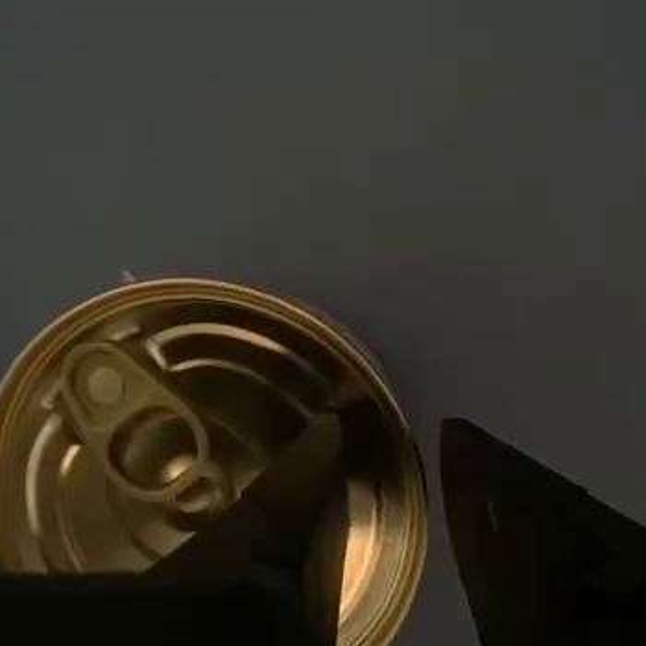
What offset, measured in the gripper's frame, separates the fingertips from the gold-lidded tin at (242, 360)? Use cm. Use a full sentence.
Using the gripper's own axes, the move from the fingertips to the gold-lidded tin at (242, 360) is 2.9 cm left, 1.4 cm up and 0.5 cm forward.
